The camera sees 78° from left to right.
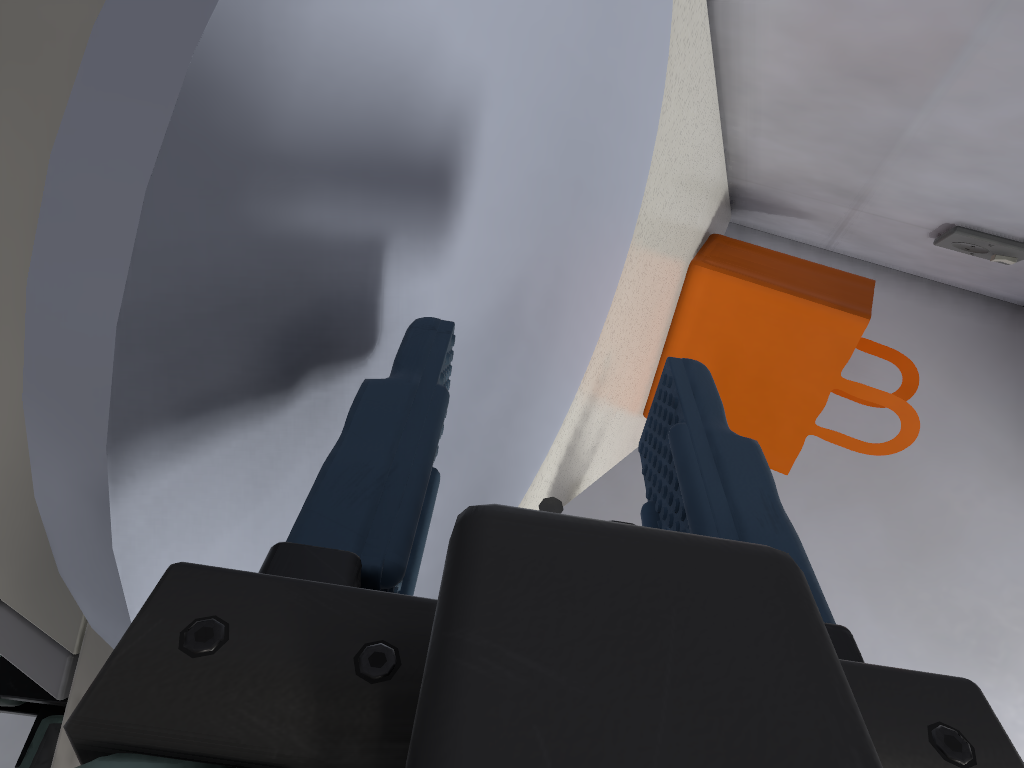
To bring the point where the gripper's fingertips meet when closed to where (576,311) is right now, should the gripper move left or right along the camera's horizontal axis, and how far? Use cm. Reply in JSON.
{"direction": "right", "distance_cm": 2.4}

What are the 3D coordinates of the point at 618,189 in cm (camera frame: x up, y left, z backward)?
(9.8, -5.4, -32.0)

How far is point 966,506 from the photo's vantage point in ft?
3.35

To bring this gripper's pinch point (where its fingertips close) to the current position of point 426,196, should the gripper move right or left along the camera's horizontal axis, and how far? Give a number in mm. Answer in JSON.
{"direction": "left", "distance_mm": 32}

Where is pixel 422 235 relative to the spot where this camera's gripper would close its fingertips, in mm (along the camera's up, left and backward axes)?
(40, 34, -12)

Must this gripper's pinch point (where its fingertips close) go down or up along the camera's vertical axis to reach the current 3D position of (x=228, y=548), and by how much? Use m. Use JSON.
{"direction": "down", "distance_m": 0.037}

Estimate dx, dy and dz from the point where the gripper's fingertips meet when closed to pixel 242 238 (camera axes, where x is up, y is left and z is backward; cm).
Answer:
(2.7, 5.9, 4.3)

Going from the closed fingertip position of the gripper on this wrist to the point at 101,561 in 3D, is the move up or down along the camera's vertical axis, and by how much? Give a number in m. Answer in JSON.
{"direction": "down", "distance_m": 0.033}

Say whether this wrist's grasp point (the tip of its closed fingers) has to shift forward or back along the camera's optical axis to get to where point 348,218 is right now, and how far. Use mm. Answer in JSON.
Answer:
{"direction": "back", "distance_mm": 18}

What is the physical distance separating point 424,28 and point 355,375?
0.08 metres

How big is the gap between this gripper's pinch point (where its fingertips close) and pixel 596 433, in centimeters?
51.3

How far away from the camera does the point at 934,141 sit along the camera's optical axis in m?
0.52

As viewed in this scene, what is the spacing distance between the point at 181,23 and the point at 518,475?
28.3cm

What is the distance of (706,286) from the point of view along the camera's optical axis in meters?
0.82

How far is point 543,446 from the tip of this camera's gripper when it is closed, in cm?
22.5

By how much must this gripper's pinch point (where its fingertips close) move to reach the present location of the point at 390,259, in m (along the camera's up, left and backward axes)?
(0.032, 0.041, -0.002)

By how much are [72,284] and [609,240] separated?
27.6 centimetres

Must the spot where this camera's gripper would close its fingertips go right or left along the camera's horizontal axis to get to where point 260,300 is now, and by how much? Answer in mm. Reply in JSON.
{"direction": "left", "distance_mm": 59}

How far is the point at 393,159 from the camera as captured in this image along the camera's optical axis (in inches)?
5.75

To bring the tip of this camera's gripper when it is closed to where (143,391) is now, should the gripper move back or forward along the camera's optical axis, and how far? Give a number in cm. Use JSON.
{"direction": "back", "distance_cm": 5.0}
